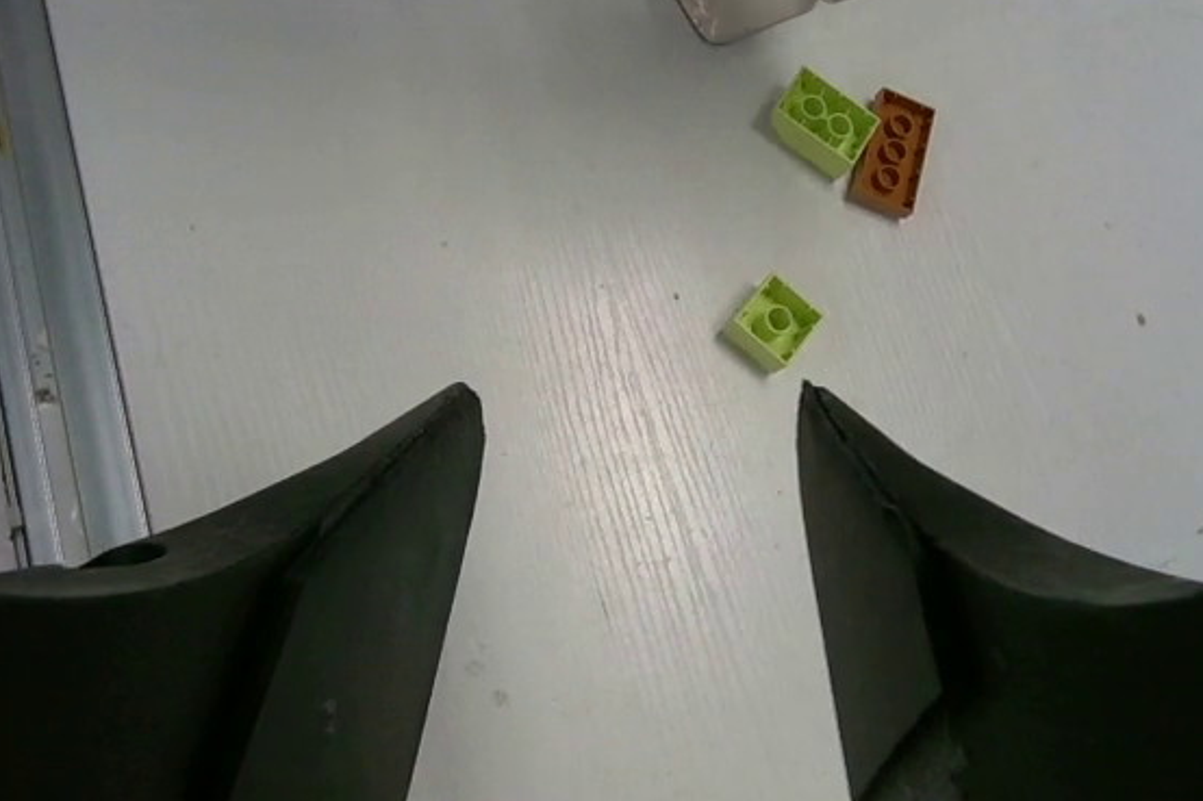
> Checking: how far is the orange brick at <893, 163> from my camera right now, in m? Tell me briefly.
The camera is separated from the orange brick at <893, 163> by 0.435 m.
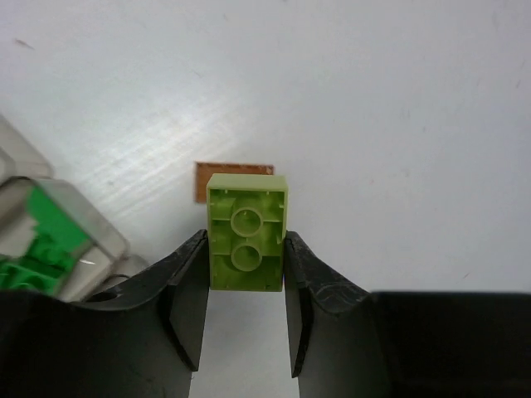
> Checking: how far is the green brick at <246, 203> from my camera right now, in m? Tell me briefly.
The camera is separated from the green brick at <246, 203> by 0.130 m.
